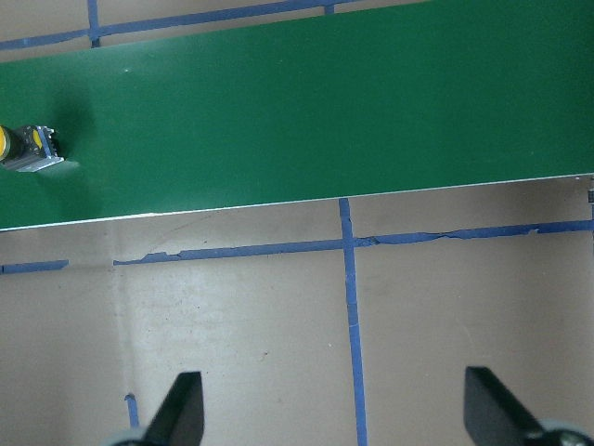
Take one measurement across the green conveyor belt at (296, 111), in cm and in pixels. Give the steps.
Physical size ≈ 14.7 cm
Endpoints: (288, 22), (304, 199)
Size in pixels = √((304 − 288)² + (199 − 22)²) = 178 px
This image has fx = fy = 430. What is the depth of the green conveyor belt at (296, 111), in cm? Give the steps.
Distance from the camera = focal length × physical size ÷ size in pixels = 430 × 14.7 ÷ 178 = 35.5 cm
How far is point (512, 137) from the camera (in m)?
0.346
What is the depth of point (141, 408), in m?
0.472
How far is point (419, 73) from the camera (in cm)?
35.1
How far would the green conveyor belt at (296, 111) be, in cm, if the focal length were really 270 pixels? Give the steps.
Distance from the camera = focal length × physical size ÷ size in pixels = 270 × 14.7 ÷ 178 = 22.3 cm
